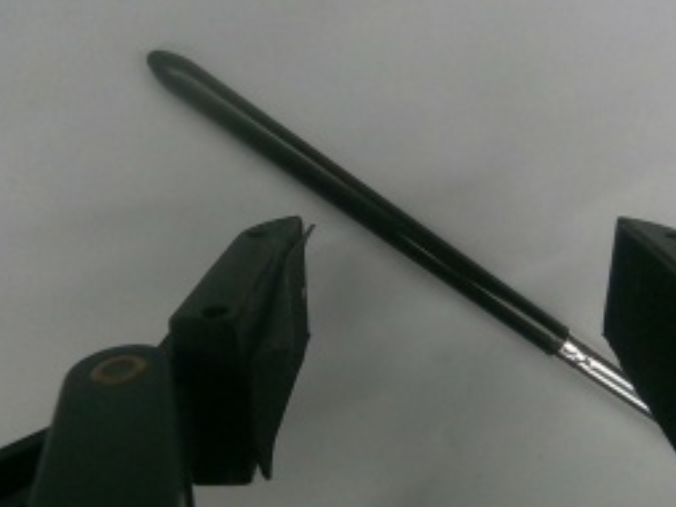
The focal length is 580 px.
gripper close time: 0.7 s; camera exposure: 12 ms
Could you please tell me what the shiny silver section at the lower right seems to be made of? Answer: It seems to be made of metal.
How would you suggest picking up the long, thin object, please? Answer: Grip it gently across its handle.
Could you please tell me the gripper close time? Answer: 0.7 s
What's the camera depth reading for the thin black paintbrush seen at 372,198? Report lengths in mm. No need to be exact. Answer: 119
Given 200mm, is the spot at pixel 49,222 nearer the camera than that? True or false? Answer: True
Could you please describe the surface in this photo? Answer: It is a plain, pale grey or whitish surface with a smooth look.
